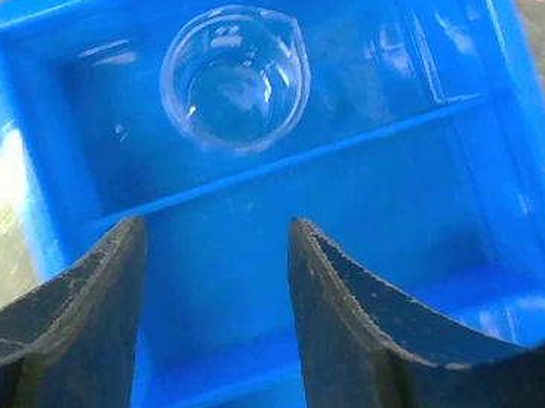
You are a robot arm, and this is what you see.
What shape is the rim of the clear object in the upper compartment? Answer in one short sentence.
Its rim is round.

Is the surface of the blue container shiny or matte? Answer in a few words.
Shiny and smooth

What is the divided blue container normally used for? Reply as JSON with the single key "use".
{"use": "holding and sorting items"}

Range to the point at (382, 119)? A rough figure will do. Answer in a sentence.
In camera coordinates, the point at (382, 119) has a depth of 30 cm.

Camera-to-point at (71, 287) range? A rough figure will do. Answer in a sentence.
Relative to the camera, the point at (71, 287) sits at a depth of 10 cm.

Report the depth value at the blue bin at (523, 181). A rough figure will do. Answer in a sentence.
As far as I can tell, the blue bin at (523, 181) is 24 cm from the camera.

